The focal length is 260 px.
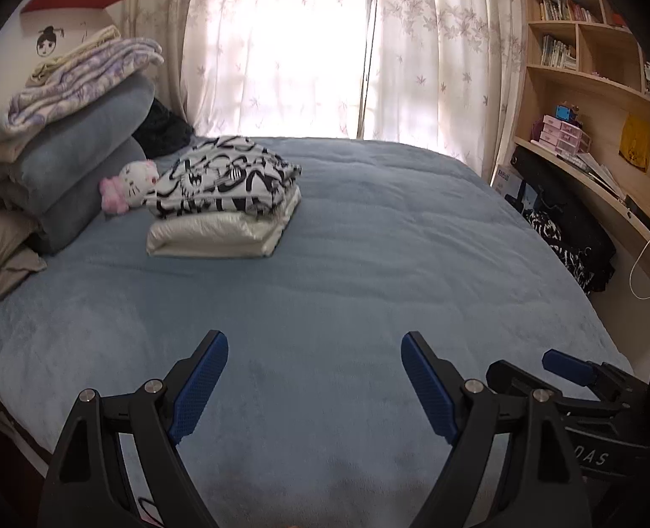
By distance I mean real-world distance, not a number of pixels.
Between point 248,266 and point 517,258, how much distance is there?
2.623ft

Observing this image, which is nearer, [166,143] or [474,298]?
[474,298]

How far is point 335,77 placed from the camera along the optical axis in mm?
1299

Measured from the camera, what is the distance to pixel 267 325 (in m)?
0.42

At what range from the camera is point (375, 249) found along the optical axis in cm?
63.2

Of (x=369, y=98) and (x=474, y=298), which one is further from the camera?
(x=369, y=98)

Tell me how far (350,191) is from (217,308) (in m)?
0.62

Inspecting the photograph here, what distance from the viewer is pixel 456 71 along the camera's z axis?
1134 millimetres

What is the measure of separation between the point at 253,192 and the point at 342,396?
1.471ft

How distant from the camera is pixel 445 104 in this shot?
1284mm

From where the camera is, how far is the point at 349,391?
0.34m

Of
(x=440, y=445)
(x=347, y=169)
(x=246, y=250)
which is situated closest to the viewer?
(x=440, y=445)

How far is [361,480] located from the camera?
0.22 metres

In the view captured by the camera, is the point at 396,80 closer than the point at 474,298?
No

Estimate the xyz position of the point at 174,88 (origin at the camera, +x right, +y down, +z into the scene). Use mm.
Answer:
(-1012, -1204, 1240)

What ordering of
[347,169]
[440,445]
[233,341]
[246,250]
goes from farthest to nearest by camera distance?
[347,169] > [246,250] > [233,341] > [440,445]

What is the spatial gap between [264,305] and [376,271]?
25.8cm

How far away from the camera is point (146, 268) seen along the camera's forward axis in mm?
496

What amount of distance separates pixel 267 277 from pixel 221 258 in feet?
0.41

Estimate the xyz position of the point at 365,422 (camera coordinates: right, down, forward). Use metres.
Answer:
(0.055, 0.210, 0.296)

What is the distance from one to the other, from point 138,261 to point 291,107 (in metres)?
1.35

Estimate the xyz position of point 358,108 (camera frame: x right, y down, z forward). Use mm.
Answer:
(215, -969, 1402)

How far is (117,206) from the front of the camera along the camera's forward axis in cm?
66.4
